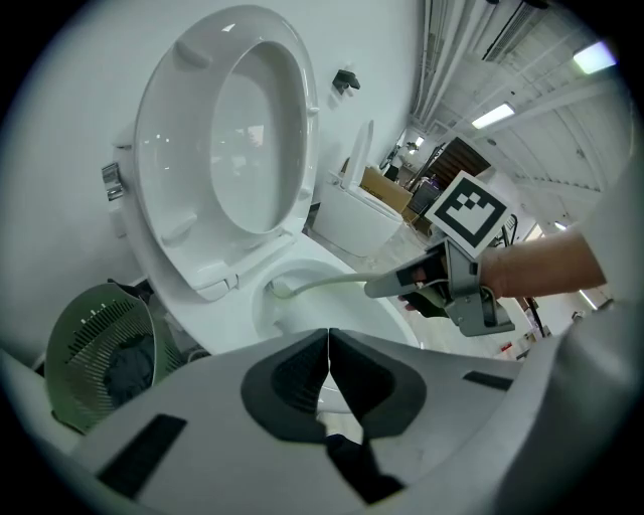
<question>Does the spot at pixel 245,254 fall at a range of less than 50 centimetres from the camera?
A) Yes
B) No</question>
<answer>A</answer>
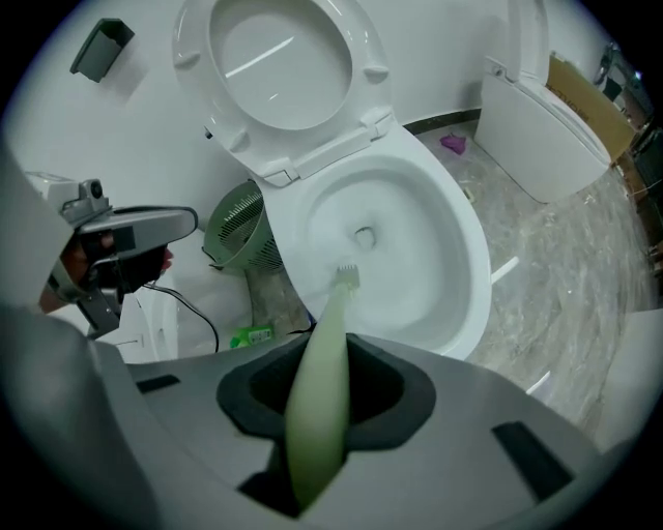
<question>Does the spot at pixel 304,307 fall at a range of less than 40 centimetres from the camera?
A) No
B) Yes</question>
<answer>A</answer>
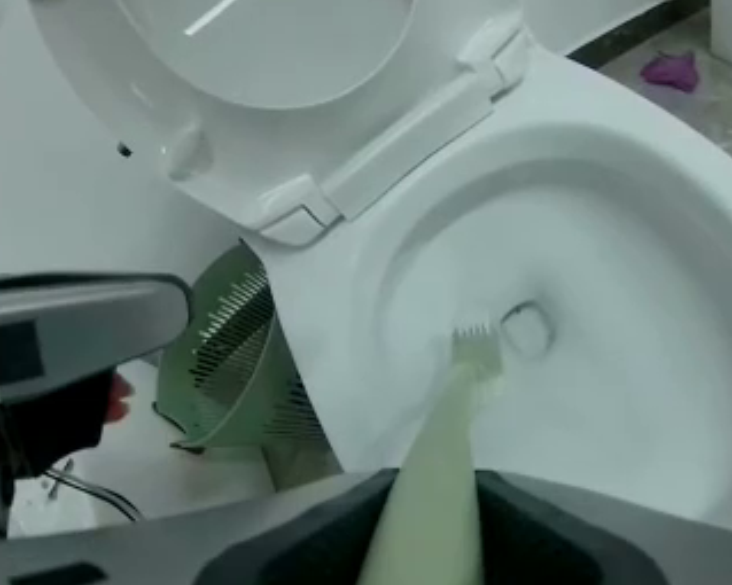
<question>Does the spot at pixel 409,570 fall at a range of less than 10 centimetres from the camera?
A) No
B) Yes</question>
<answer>B</answer>
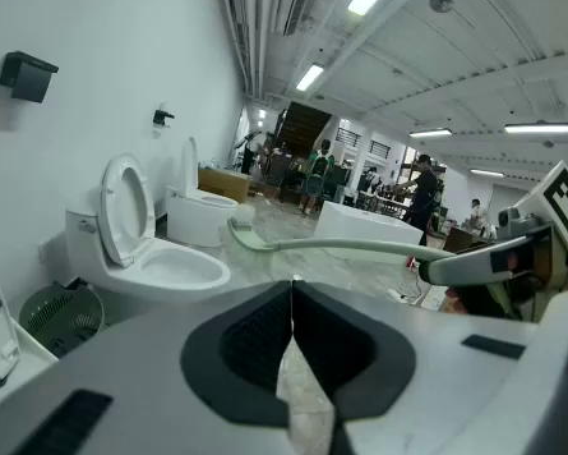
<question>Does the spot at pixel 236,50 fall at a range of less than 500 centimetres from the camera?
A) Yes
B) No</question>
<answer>A</answer>
